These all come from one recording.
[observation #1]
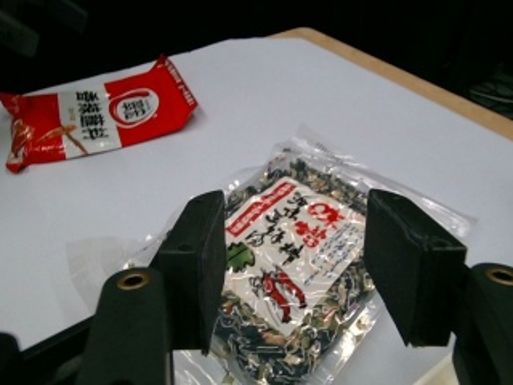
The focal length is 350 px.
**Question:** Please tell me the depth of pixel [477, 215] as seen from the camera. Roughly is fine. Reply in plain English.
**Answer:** The depth of pixel [477, 215] is 30 cm.

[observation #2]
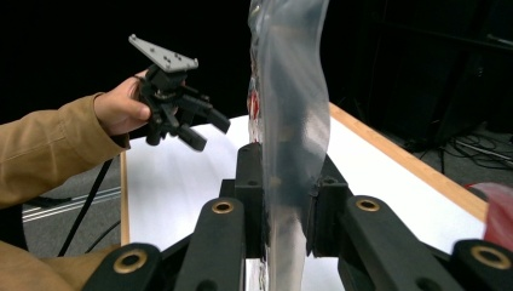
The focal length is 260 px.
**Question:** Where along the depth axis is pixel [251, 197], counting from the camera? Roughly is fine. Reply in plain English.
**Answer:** The photo places pixel [251, 197] at a depth of 8 cm.

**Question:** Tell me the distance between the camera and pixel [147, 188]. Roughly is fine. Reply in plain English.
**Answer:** The distance between the lens and pixel [147, 188] is 48 cm.

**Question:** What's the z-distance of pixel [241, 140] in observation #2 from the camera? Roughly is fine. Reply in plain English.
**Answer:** Seen from the camera, pixel [241, 140] in observation #2 lies at a depth of 60 cm.

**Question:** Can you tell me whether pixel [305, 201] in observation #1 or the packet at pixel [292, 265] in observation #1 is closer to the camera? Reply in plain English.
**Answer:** Looking at pixel [305, 201] in observation #1 and the packet at pixel [292, 265] in observation #1, the camera sits closer to the packet at pixel [292, 265] in observation #1.

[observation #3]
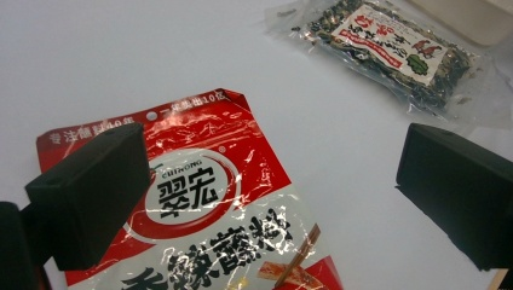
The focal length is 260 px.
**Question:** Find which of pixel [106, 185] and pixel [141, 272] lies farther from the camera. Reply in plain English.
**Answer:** Ranking pixel [106, 185] and pixel [141, 272] by depth, the farther comes out as pixel [141, 272].

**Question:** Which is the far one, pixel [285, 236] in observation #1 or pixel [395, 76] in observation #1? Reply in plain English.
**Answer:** Looking at pixel [285, 236] in observation #1 and pixel [395, 76] in observation #1, the one further back is pixel [395, 76] in observation #1.

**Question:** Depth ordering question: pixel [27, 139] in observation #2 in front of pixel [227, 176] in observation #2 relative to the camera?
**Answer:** yes

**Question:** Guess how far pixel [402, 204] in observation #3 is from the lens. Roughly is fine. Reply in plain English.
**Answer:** The z-distance from the camera to pixel [402, 204] in observation #3 is 21 cm.

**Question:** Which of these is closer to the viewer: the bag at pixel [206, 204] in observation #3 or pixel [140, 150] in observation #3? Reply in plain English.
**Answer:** Between pixel [140, 150] in observation #3 and the bag at pixel [206, 204] in observation #3, the nearer to the camera turns out to be pixel [140, 150] in observation #3.

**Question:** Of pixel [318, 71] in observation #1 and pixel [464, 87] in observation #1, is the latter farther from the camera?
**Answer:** yes

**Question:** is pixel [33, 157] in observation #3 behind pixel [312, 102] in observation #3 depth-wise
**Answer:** no

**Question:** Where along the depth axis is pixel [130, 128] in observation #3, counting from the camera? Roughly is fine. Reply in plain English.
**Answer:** The distance from the camera to pixel [130, 128] in observation #3 comes out to 9 cm.

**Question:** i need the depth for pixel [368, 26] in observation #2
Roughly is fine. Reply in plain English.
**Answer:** In camera coordinates, pixel [368, 26] in observation #2 has a depth of 141 cm.

